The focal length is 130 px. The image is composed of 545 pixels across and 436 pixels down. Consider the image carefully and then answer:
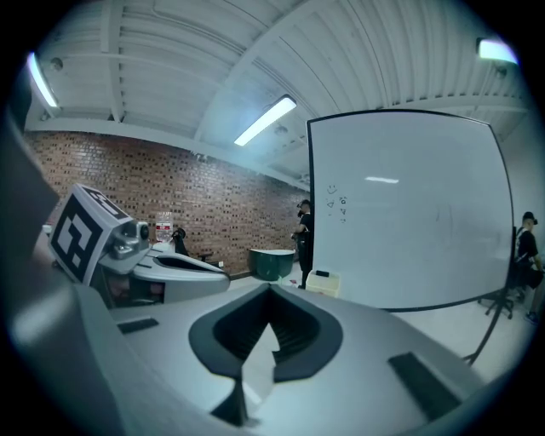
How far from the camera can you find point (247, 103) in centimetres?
154.8

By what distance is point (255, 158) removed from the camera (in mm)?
3060

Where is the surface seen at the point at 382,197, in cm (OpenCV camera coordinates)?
(43.3, -7.5, 41.4)

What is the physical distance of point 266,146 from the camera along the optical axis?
2.675 m

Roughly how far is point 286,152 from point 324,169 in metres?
2.712

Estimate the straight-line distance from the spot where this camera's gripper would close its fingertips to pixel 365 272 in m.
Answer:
0.514

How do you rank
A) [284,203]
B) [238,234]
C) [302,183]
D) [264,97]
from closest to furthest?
[264,97] < [238,234] < [284,203] < [302,183]

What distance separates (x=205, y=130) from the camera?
196.7 centimetres

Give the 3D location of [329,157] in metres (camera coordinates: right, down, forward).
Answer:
(0.260, -0.269, 0.529)

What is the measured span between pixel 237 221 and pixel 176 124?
222.5 centimetres

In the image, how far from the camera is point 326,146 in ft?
1.770

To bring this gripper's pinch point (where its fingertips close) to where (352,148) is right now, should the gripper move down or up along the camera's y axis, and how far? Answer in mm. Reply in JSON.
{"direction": "up", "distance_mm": 353}

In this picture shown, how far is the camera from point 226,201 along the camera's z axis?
254.5cm

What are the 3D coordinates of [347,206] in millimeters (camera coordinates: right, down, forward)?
(302, -39, 482)

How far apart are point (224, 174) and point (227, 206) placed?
673 mm

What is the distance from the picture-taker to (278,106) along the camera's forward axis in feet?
4.090

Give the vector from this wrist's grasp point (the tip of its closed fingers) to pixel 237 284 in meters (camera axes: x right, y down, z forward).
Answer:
(-0.710, 1.329, 2.247)

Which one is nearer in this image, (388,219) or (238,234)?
(388,219)

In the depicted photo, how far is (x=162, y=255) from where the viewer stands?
0.421ft

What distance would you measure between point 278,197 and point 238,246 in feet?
5.735

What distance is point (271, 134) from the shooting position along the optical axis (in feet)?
7.554

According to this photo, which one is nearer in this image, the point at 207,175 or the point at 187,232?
the point at 187,232

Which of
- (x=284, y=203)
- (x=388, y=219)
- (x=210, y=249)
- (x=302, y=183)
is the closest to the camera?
(x=388, y=219)

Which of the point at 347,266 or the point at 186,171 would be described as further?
the point at 186,171

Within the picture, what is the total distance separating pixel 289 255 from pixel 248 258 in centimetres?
94.8

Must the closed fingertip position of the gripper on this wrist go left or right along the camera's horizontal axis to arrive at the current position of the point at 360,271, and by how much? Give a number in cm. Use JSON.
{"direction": "right", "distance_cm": 35.3}

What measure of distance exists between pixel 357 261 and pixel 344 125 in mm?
624
